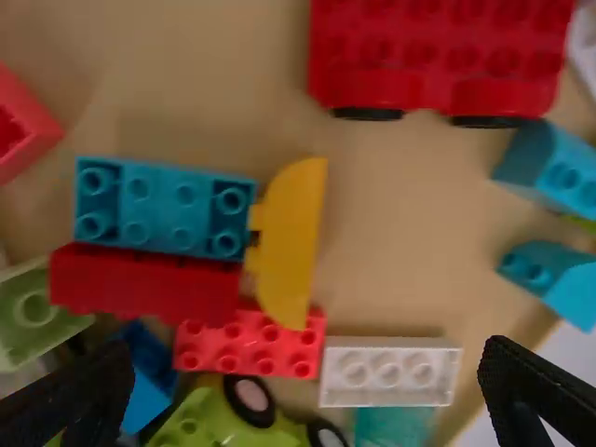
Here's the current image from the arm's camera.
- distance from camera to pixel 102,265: 5.1 inches
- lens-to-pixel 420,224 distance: 6.6 inches
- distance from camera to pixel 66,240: 6.1 inches
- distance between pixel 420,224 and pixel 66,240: 6.2 inches
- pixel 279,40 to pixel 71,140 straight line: 3.7 inches
